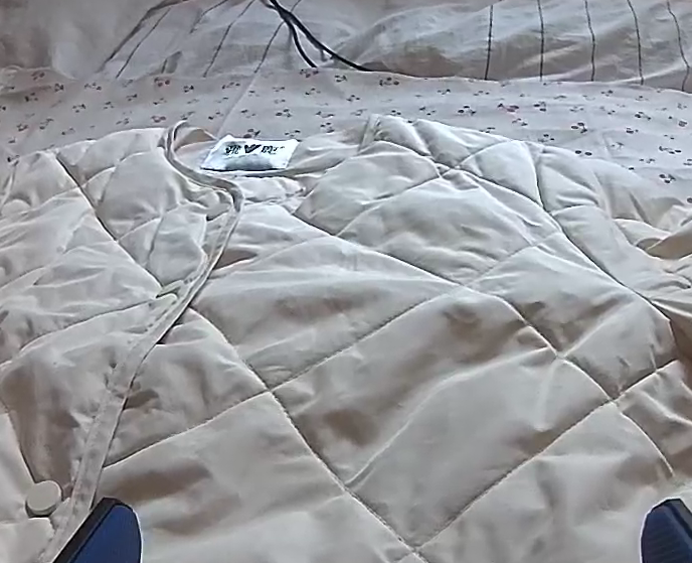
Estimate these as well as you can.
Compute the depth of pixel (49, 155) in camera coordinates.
around 0.452m

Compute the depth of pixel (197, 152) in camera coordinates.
around 0.467m

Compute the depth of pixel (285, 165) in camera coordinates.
around 0.444m

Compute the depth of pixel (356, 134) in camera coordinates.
around 0.478m

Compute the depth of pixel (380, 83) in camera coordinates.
around 0.575m

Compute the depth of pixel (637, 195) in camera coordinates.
around 0.351m

